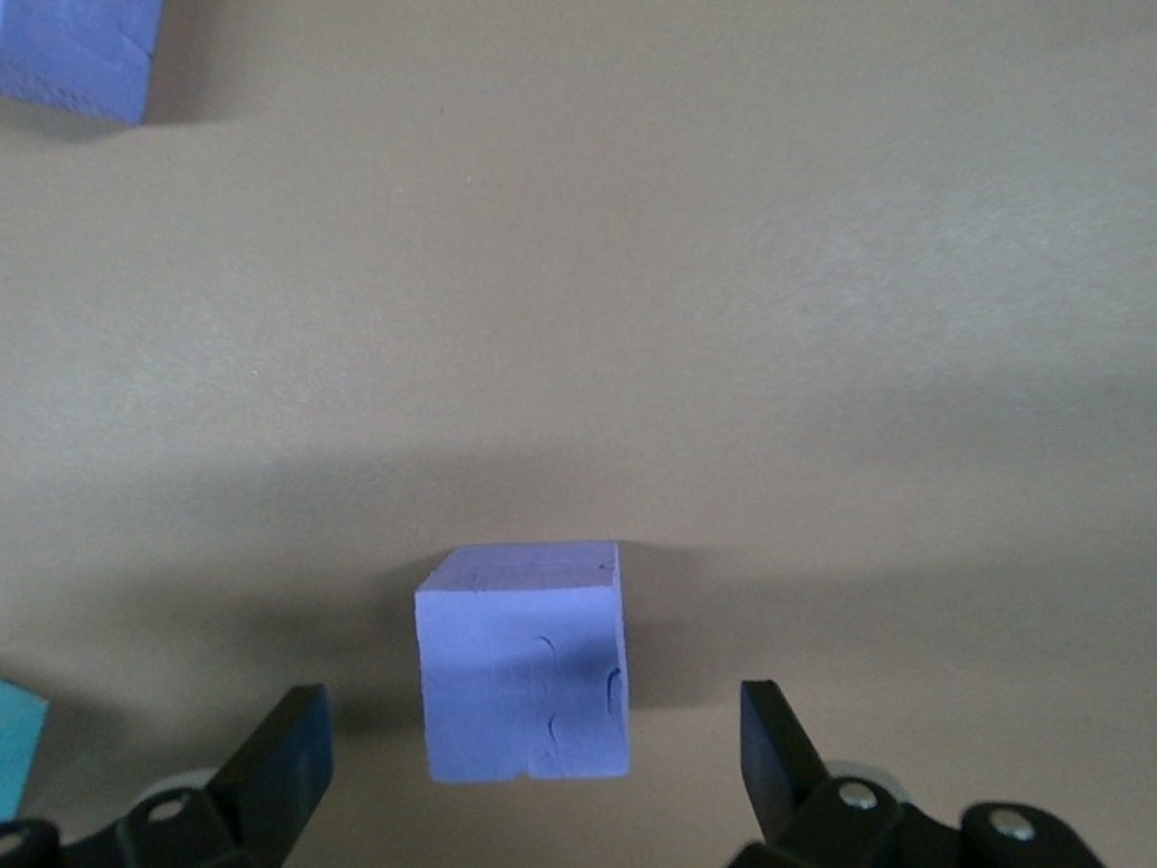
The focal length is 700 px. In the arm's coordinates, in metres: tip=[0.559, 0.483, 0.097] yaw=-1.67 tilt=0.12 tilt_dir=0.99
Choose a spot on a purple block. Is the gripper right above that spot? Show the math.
Purple block: pixel (519, 622)
Where the gripper would land: (557, 638)
Gap right in the image ≈ -0.011 m
Gap up in the image ≈ 0.004 m
Image right, in the arm's axes = (cos(yaw), sin(yaw)) = (cos(-1.67), sin(-1.67)) = (-0.099, -0.995)
Image up, in the arm's axes = (-sin(yaw), cos(yaw)) = (0.995, -0.099)
Move = gap right * image right + gap up * image up = -0.011 * (-0.099, -0.995) + 0.004 * (0.995, -0.099) = (0.005, 0.011) m
Goal = tip + move = (0.559, 0.483) + (0.005, 0.011) = (0.564, 0.494) m
Length of the move = sqrt(0.005^2 + 0.011^2) = 0.012 m
Lined up (within 0.02 m)? 0.012 < 0.02, so yes
